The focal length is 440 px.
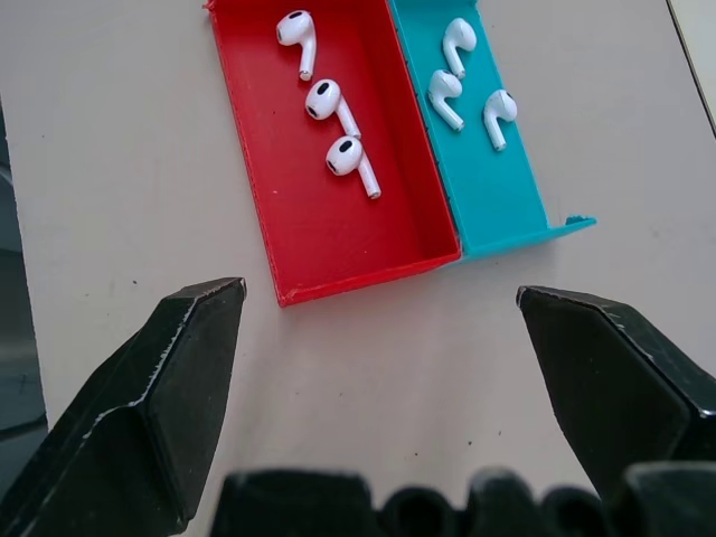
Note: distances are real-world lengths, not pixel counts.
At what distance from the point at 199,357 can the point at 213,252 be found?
0.380ft

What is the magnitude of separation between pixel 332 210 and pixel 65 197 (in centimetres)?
10.7

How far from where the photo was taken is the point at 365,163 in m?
0.199

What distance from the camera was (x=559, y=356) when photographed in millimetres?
87

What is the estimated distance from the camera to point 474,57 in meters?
0.233

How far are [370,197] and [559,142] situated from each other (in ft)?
0.390

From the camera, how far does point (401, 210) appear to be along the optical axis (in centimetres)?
20.3

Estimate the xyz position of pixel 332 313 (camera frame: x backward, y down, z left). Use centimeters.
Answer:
(-18.8, 2.0, 0.9)

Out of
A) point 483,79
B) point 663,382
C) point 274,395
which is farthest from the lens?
point 483,79

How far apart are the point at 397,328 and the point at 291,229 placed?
63 millimetres

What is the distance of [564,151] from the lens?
240 millimetres

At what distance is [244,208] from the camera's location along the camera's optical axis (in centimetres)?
18.9

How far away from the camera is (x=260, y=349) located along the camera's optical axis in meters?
0.177

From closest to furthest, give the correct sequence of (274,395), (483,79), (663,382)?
(663,382)
(274,395)
(483,79)

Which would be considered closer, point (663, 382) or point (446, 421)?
point (663, 382)

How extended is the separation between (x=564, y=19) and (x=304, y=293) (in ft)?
0.789

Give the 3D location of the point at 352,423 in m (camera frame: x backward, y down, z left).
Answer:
(-0.179, 0.063, 0.000)

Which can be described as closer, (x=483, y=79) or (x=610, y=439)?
(x=610, y=439)

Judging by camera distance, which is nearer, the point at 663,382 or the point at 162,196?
the point at 663,382

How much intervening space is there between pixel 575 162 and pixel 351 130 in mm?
128

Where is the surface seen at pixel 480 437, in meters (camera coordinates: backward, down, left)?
(-0.190, 0.074, -0.055)

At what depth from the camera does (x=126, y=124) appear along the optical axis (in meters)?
0.184

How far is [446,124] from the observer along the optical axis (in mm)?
222
